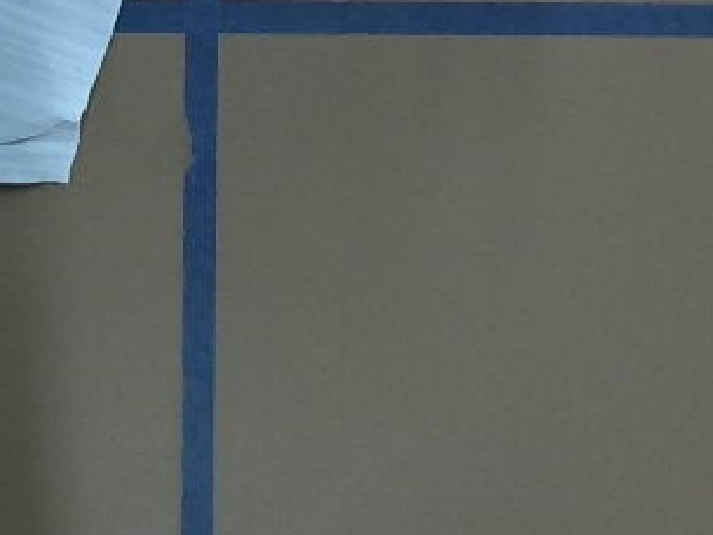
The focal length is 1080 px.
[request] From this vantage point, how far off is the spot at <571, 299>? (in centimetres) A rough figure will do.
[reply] 34 cm
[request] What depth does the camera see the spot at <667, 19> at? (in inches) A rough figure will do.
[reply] 13 in
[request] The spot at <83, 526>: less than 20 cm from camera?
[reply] no
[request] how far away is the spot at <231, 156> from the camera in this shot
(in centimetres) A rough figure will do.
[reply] 32 cm
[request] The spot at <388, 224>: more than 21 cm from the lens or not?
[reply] yes
